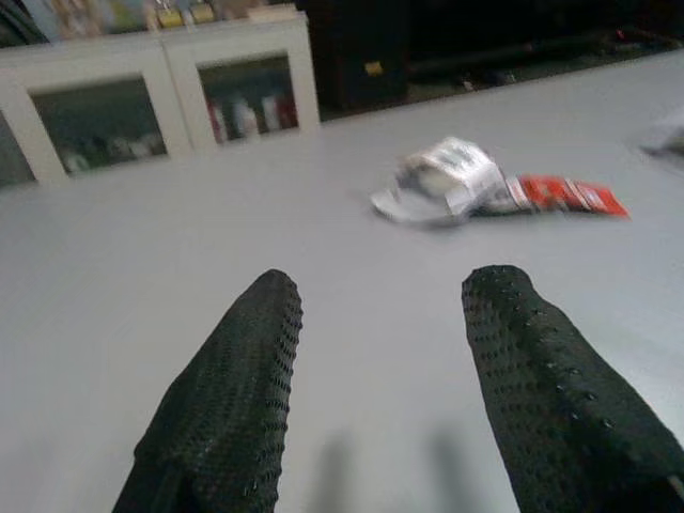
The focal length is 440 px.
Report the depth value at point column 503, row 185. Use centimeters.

Looks like 40.6 centimeters.

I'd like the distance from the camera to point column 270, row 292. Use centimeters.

Around 8.7 centimeters.

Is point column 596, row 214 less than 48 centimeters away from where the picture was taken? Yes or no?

Yes

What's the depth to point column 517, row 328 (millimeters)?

The camera is 73 millimeters from point column 517, row 328.

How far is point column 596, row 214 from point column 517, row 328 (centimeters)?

Close to 34.4 centimeters.

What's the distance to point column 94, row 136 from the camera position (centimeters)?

96.8 centimeters or so.

